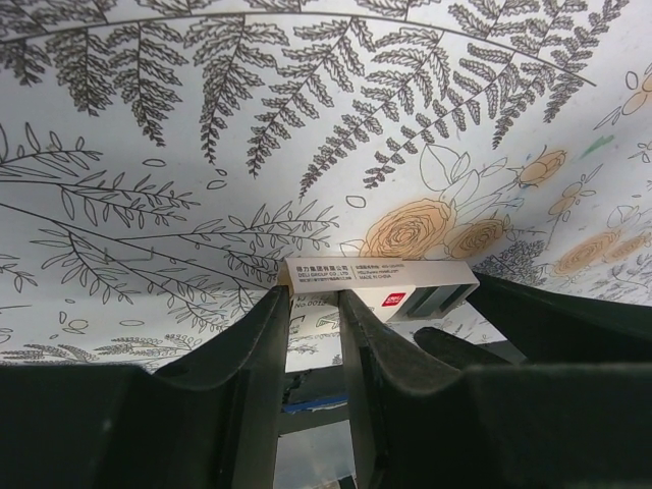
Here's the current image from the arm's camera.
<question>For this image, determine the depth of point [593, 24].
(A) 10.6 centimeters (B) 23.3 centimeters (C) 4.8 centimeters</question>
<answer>(A)</answer>
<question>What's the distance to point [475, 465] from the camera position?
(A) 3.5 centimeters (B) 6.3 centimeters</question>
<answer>(A)</answer>
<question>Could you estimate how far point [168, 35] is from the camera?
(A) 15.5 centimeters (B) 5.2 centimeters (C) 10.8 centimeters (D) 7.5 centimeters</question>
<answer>(D)</answer>
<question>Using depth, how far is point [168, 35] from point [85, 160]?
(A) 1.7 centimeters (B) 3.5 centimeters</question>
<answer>(B)</answer>
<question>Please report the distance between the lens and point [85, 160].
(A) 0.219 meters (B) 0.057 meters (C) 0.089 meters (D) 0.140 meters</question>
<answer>(C)</answer>
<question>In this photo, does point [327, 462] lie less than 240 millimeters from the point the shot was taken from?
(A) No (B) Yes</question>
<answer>(A)</answer>
